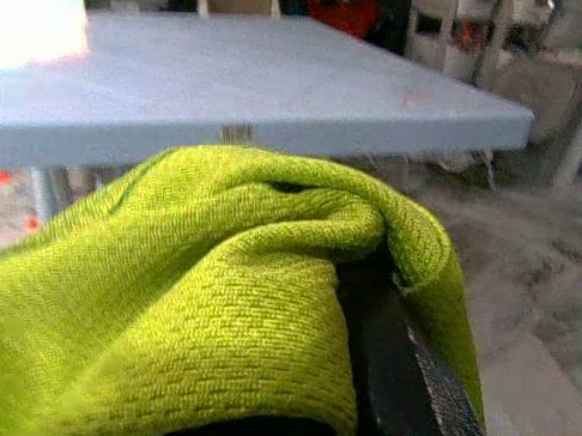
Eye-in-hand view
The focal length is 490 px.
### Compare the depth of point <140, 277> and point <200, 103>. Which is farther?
point <200, 103>

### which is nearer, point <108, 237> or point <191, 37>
point <108, 237>

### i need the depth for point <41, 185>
27.8 inches

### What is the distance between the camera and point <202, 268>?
2.6 inches

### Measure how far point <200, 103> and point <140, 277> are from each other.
16.9 inches

